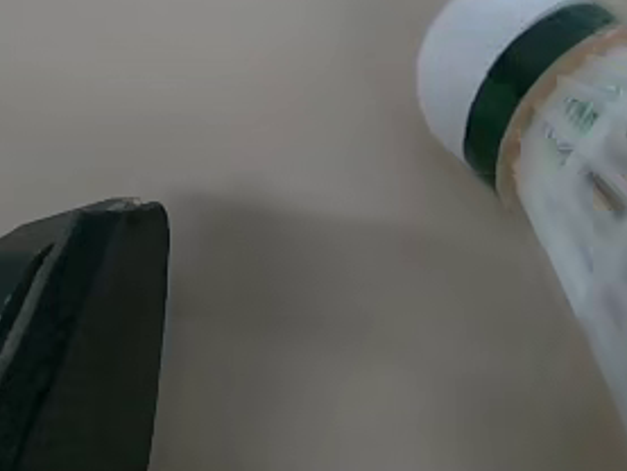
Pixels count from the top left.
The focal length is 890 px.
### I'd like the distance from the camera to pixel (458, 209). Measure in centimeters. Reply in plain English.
Relative to the camera, pixel (458, 209) sits at a depth of 10.8cm.

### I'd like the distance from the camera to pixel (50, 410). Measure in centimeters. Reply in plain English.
Relative to the camera, pixel (50, 410) sits at a depth of 6.8cm.

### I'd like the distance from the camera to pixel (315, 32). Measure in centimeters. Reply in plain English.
Relative to the camera, pixel (315, 32) sits at a depth of 11.9cm.

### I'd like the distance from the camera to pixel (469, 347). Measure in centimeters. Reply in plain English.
Relative to the camera, pixel (469, 347) sits at a depth of 10.1cm.

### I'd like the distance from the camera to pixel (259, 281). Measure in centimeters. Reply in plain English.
Relative to the camera, pixel (259, 281) sits at a depth of 10.4cm.

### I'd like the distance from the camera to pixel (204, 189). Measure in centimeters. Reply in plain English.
Relative to the camera, pixel (204, 189) sits at a depth of 10.9cm.

